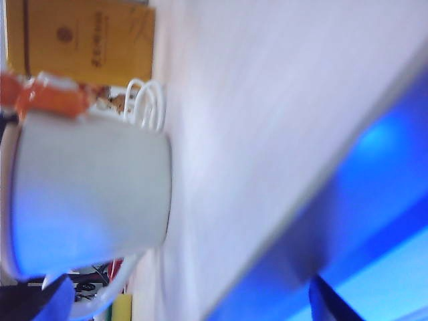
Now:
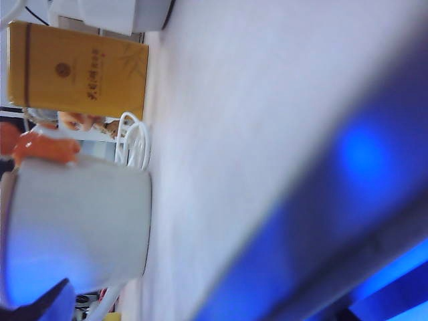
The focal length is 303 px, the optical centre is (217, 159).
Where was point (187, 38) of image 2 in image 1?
out of view
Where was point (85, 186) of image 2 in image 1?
[97, 143]
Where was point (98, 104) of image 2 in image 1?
[103, 72]
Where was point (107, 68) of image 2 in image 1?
[111, 32]
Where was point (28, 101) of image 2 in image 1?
[29, 70]
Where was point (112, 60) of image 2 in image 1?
[117, 23]
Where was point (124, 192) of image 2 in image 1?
[139, 151]
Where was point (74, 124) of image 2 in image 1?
hidden
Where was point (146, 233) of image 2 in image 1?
[166, 195]
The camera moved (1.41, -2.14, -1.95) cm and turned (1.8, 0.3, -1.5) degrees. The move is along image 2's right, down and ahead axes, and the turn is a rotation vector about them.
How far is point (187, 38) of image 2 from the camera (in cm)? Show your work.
Match in image 1: out of view, so can't triangulate
Depth ≈ 12.5 cm
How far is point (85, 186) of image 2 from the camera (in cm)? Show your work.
Match in image 1: (97, 143)
Lens distortion: small
Corrected for the turn = (97, 143) rotated by (-1.8, -0.3, 1.5) degrees = (96, 149)
Parallax in y = 149 − 186 = -37 px
Pixels from centre = 149 − 159 = -10 px
Depth = (focal length × move down − pixels from centre × move ahead) ÷ parallax = (303 × (-2.14) − (-10) × (-1.95)) ÷ (-37) = (-648.42 − 19.5) ÷ (-37) = -667.92 ÷ (-37) = 18.1 cm
